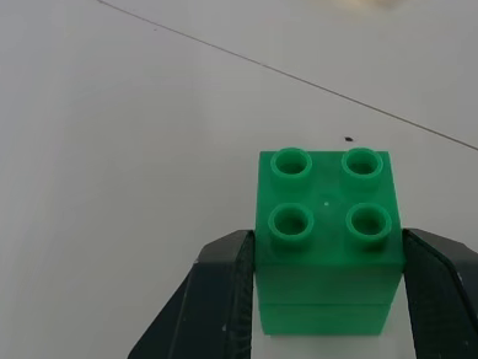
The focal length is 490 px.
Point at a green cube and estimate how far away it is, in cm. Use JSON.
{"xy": [328, 221], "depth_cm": 9.9}
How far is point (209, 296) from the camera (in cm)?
7.0
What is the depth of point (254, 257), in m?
0.094
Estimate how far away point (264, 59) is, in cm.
20.6
